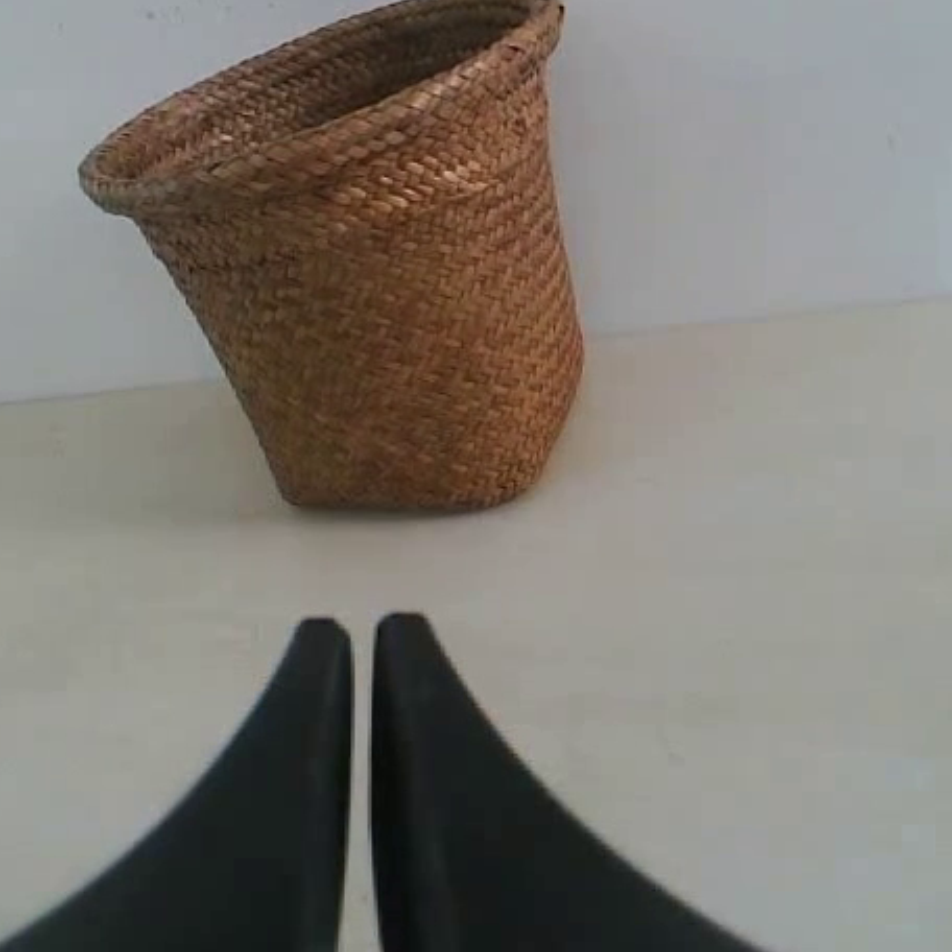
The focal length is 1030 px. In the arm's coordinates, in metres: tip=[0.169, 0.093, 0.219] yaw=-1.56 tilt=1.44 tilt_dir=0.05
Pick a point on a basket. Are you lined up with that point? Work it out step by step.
Basket: at (368, 272)
Where the gripper would land if lowered vertically: below the picture
Error right in the picture ≈ -0.021 m
Error up in the picture ≈ 0.369 m
Picture right, in the arm's axes = (cos(yaw), sin(yaw)) = (cos(-1.56), sin(-1.56)) = (0.011, -1.000)
Picture up, in the arm's axes = (-sin(yaw), cos(yaw)) = (1.000, 0.011)
Move = error right × picture right + error up × picture up = -0.021 × (0.011, -1.000) + 0.369 × (1.000, 0.011) = (0.369, 0.025) m
New position = tip + move = (0.169, 0.093) + (0.369, 0.025) = (0.538, 0.118) m
Distance to move = √(0.369² + 0.025²) = 0.370 m
Lined up (within 0.02 m)? 0.370 ≥ 0.02, so no
